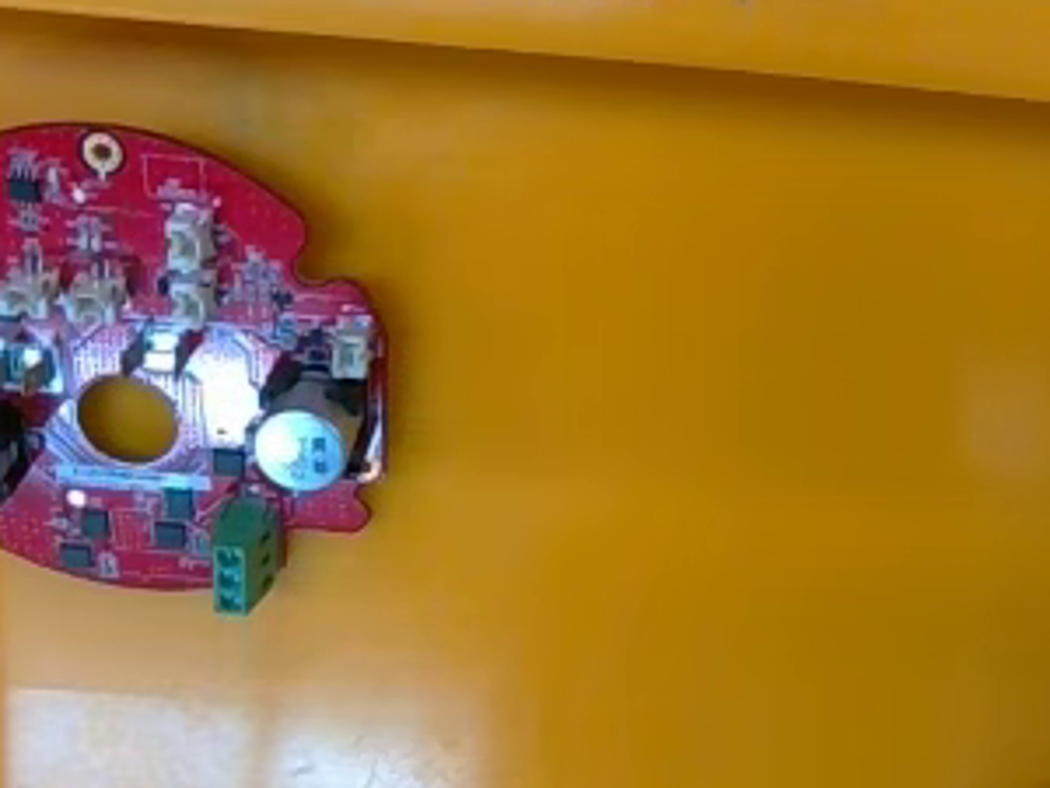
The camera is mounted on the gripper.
<question>Tell me the width of the silver capacitor near (306, 436) in the real world. Report lengths in cm. Number only.</question>
<answer>1.8</answer>
<question>How far into the scene is the silver capacitor near (306, 436), counting from the camera? Report lengths in cm. Number only.</question>
<answer>22.6</answer>
